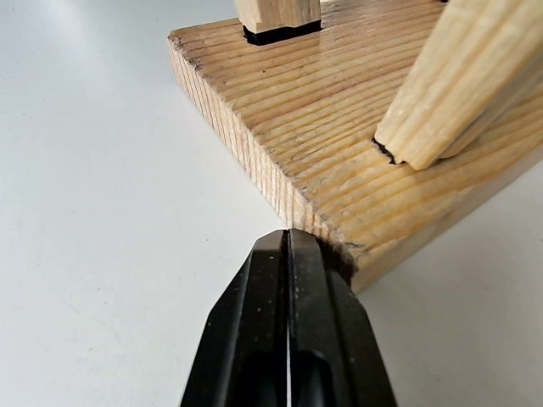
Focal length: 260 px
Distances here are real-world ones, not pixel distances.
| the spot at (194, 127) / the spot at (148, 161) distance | 3.2cm |
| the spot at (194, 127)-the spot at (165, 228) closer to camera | the spot at (165, 228) |
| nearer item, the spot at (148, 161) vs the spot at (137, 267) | the spot at (137, 267) |
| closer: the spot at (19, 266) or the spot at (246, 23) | the spot at (19, 266) |
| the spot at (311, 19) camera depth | 14.1cm |
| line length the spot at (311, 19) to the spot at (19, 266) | 18.1cm |
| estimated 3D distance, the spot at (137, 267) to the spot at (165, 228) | 1.9cm |
